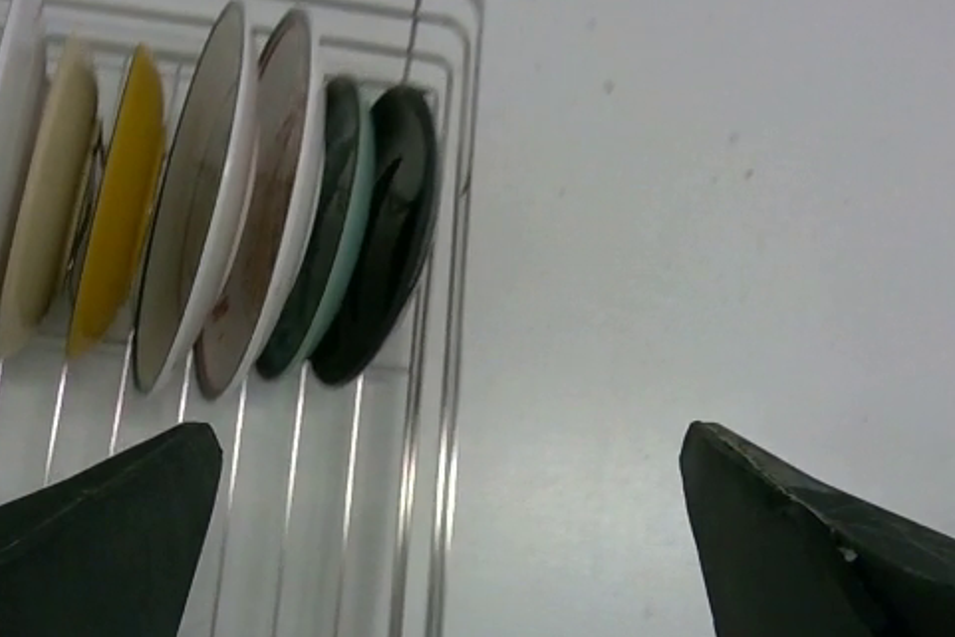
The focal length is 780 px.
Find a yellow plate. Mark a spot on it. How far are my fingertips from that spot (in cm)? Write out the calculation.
Where the fingertips would meet: pixel (436, 424), depth ≈ 14.9 cm
Yellow plate: pixel (128, 185), depth ≈ 29.9 cm
Forward = object depth − fingertip depth = 29.9 − 14.9 = 15.0 cm
Right of the fingertips ≈ -12.5 cm
Down from the fingertips ≈ -7.5 cm
Total distance = √(forward² + right² + down²) = √(15.0² + (-12.5)² + (-7.5)²) = 20.9 cm
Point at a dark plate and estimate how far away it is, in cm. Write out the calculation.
Position in the image: (406, 185)
Edges: (353, 378), (421, 94)
Size in the image = √((421 − 353)² + (378 − 94)²) = 292 px
Physical size ≈ 13.0 cm
Depth = focal length × physical size ÷ size in the image = 780 × 13.0 ÷ 292 = 34.7 cm
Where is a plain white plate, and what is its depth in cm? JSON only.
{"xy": [18, 84], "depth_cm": 27.5}
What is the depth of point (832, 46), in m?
0.538
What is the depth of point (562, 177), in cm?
48.3
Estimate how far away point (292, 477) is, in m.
0.413
